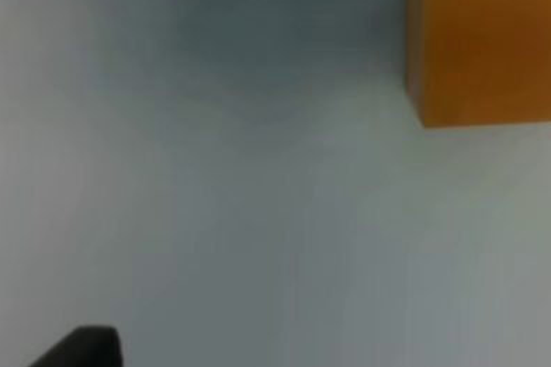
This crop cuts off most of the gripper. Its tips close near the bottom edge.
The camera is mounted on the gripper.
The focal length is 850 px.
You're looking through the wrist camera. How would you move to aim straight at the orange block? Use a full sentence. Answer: To point right at the orange block, I need to shift 1.2 inches right and 0.8 inches up.
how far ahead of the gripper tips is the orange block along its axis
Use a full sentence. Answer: In the gripper's forward direction, the gap from the tips to the orange block measures 4.3 inches.
